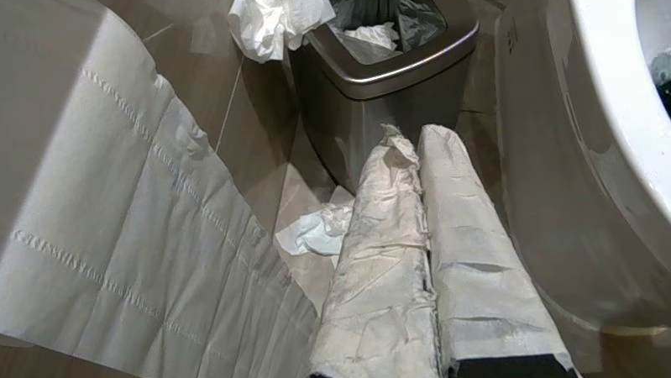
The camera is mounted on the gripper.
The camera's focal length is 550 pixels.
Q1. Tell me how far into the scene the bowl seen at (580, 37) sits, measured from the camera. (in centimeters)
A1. ~41 cm

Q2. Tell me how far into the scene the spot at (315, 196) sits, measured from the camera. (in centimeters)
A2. ~82 cm

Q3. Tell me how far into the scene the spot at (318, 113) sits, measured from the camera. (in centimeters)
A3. ~66 cm

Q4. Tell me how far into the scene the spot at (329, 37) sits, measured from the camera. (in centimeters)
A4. ~58 cm

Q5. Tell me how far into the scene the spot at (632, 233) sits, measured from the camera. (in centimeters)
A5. ~38 cm

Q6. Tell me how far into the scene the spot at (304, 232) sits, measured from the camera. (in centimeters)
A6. ~79 cm

